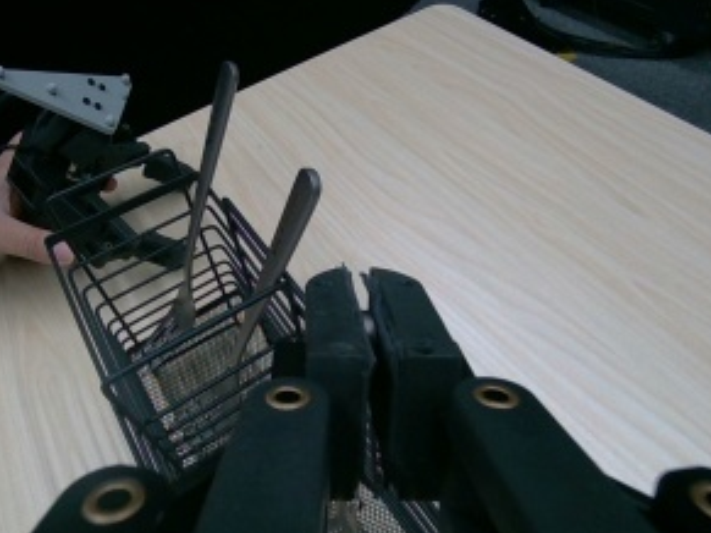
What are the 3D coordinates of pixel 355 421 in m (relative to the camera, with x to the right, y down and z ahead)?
(0.000, 0.024, 0.081)

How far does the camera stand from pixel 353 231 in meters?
0.41

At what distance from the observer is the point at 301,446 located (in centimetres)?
6.1

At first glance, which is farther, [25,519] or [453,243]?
[453,243]

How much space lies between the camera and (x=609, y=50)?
162.5cm

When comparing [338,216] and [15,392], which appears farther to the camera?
[338,216]

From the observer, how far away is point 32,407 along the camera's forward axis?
323 mm

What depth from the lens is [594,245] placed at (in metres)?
0.39

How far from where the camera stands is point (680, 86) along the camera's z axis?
1543 mm

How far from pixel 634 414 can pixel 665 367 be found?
4.0 centimetres

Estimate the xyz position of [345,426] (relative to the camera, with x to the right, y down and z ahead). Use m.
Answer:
(-0.002, 0.024, 0.080)

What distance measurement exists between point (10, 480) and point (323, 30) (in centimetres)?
125.2

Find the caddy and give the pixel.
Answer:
[162,360]

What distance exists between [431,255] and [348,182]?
0.10m

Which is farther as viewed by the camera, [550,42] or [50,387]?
[550,42]

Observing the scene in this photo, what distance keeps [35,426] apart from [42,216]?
0.14 m

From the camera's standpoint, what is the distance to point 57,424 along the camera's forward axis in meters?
0.32

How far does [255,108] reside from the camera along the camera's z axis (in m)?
0.51
